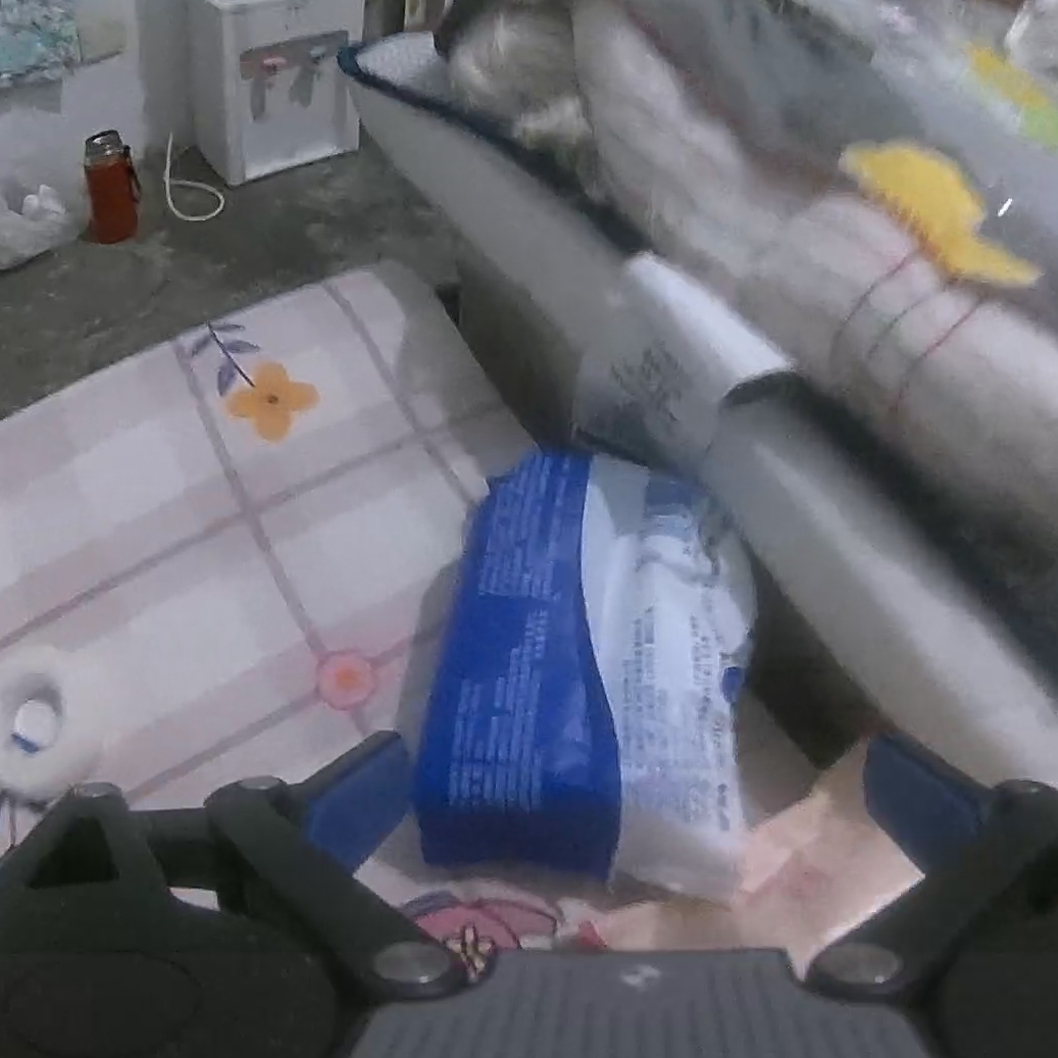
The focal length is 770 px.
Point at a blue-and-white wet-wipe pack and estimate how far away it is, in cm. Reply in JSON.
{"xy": [577, 735], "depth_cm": 18.8}
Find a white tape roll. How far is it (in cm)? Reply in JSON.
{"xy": [28, 767], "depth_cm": 17.9}
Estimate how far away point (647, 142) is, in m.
0.23
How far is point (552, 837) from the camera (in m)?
0.19
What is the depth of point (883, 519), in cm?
20.3
